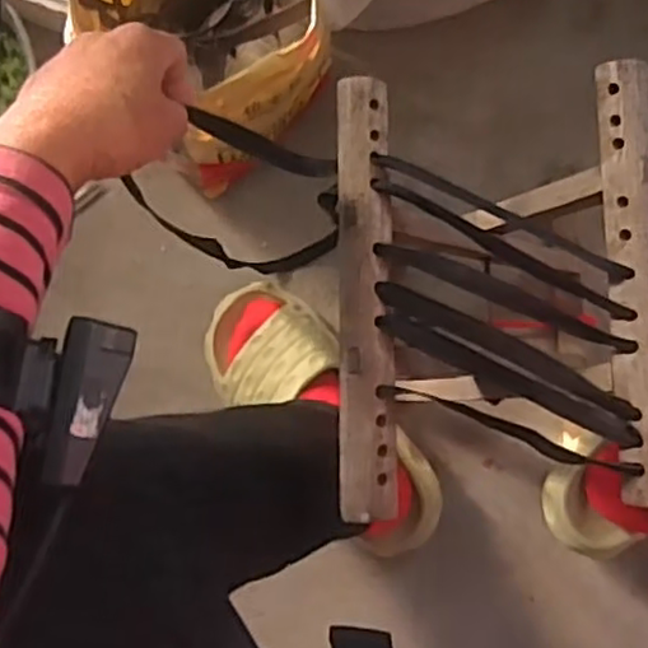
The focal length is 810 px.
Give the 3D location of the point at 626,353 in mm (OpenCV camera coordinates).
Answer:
(183, 16, 482)

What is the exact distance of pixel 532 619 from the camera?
73.3 centimetres

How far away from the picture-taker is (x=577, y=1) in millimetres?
754

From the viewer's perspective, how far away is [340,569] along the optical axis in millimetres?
747

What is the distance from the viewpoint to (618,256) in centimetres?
48.6

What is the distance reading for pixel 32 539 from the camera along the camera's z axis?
39.4 cm

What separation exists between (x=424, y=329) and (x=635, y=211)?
0.491ft

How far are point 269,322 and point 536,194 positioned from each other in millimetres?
279

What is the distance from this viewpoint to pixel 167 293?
0.820 m

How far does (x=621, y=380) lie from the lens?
48.2cm

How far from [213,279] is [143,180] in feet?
0.420

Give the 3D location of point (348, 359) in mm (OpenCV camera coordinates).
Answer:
(16, 19, 501)

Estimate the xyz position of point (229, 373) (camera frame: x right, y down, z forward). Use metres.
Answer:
(-0.081, 0.039, 0.742)

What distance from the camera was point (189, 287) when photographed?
0.826m

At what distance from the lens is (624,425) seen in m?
0.474
